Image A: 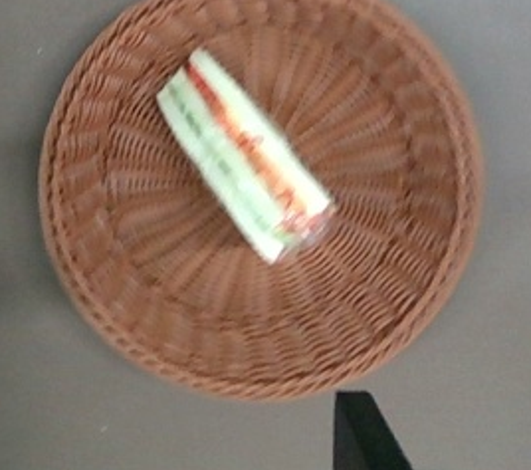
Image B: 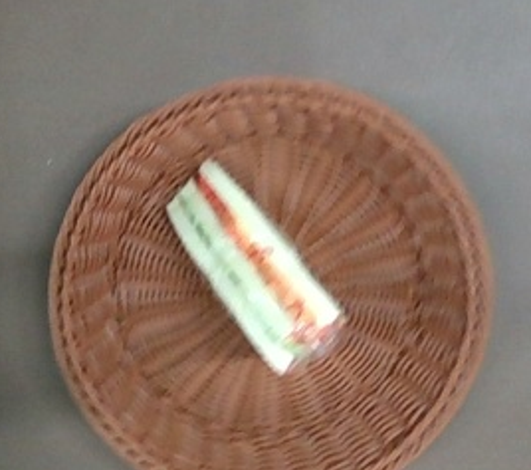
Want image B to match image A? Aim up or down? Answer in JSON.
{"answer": "down"}
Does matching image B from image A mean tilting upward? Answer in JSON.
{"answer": "yes"}
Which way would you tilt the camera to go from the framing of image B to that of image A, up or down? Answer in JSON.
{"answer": "down"}
